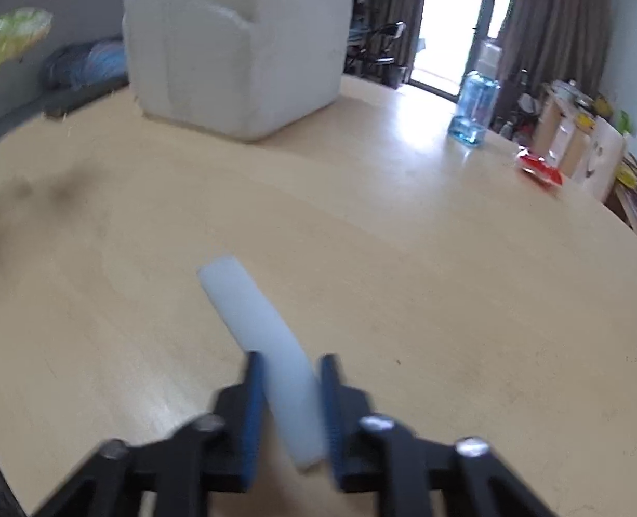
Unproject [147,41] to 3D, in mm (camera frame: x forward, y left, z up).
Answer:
(223, 158, 217)

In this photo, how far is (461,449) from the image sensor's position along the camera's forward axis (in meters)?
0.063

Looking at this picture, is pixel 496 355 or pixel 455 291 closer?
pixel 496 355

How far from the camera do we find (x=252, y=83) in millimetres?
216

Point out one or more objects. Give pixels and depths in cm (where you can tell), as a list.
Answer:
- wooden table (447,264): 18.7 cm
- white foam strip (262,337): 13.5 cm
- foam box (239,57): 20.1 cm
- red packet (540,172): 29.1 cm
- blue water bottle (472,109)

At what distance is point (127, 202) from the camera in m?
0.193

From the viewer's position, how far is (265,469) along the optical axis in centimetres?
10.0

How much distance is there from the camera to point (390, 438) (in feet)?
0.227

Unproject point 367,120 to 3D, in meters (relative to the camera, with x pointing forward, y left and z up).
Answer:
(0.328, -0.056, 0.153)

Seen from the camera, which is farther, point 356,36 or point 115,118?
point 356,36

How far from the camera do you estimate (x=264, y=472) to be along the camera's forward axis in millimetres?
99

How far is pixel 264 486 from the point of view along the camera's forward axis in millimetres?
95

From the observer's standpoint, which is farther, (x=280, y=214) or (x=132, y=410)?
(x=280, y=214)

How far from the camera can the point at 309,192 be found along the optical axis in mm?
218

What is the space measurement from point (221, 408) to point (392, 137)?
0.970 feet

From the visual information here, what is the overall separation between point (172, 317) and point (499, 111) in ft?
10.751

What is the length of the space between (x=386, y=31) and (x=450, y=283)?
2774 mm

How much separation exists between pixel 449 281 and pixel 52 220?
277 mm
